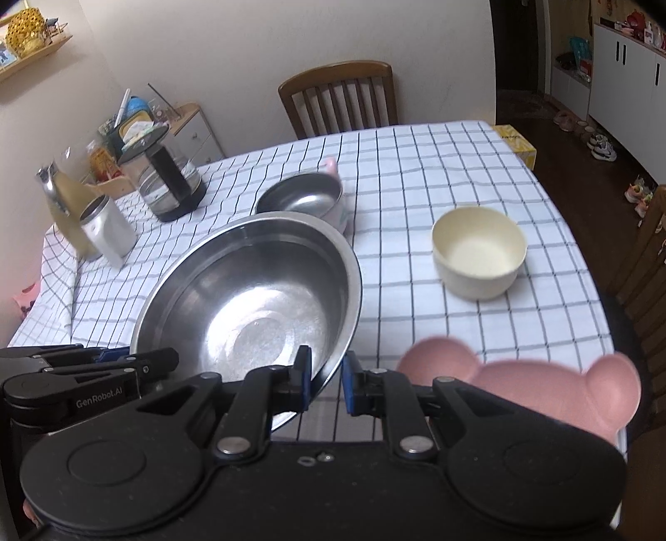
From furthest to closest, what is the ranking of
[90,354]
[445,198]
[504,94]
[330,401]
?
1. [504,94]
2. [445,198]
3. [330,401]
4. [90,354]

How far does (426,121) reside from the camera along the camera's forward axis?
3.872 feet

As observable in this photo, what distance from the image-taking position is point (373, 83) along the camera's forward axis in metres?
1.053

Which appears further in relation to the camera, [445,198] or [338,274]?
[445,198]

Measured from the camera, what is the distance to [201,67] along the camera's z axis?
1.008 meters

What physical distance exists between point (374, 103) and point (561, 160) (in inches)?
55.47

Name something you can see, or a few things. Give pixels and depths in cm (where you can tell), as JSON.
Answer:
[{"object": "pink bear-shaped plate", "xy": [537, 385], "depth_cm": 21.5}, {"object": "glass kettle", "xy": [169, 179]}, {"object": "steel tumbler", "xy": [108, 229], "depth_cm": 52.2}, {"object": "pink-cased steel bowl", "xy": [304, 197], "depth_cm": 46.0}, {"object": "table", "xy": [436, 167], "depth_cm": 49.5}, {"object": "cream bowl", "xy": [478, 259], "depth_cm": 36.4}]

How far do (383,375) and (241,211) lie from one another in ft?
1.698

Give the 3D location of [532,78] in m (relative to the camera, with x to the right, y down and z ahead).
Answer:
(1.978, -1.963, 1.989)

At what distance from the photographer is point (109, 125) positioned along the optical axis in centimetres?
96.5

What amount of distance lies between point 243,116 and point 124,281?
101.4cm

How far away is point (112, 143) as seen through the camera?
0.898m

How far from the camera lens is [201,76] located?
1.043 metres

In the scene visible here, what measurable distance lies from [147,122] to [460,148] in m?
1.077

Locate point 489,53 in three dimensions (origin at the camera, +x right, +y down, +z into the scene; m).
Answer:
(0.658, -0.930, 0.865)

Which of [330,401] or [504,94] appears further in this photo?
[504,94]

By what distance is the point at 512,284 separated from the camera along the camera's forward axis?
30.7cm

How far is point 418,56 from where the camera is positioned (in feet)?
3.101
